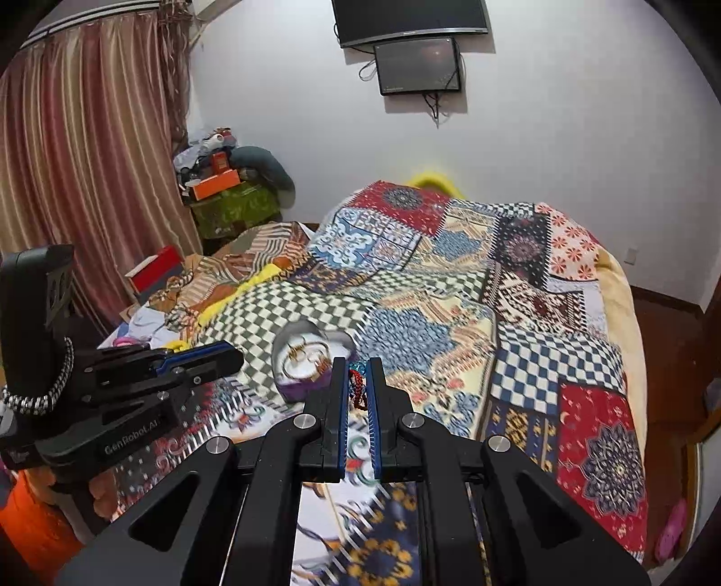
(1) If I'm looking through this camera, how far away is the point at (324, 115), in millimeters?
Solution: 1319 millimeters.
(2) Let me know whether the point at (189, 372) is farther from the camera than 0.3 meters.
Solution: Nope.
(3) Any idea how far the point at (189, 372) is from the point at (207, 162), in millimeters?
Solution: The distance is about 1655 millimeters.
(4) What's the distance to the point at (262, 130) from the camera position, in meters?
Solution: Depth: 1.523 meters.
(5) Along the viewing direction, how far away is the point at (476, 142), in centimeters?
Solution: Its depth is about 108.7 centimeters.
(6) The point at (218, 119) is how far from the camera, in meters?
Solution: I'd say 1.587 meters.
